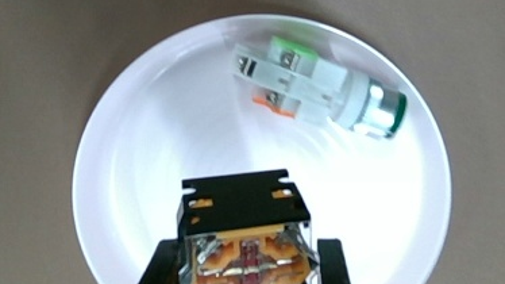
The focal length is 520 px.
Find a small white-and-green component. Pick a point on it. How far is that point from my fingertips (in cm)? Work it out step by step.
Where the fingertips would meet: pixel (249, 265), depth ≈ 16.4 cm
Small white-and-green component: pixel (303, 87), depth ≈ 22.3 cm
Forward = object depth - fingertip depth = 22.3 - 16.4 = 5.9 cm
Right of the fingertips ≈ 1.9 cm
Down from the fingertips ≈ -5.5 cm
Straight-line distance = √(forward² + right² + down²) = √(5.9² + 1.9² + (-5.5)²) = 8.3 cm
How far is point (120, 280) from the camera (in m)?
0.269
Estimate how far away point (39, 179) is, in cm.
26.7
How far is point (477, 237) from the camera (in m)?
0.282
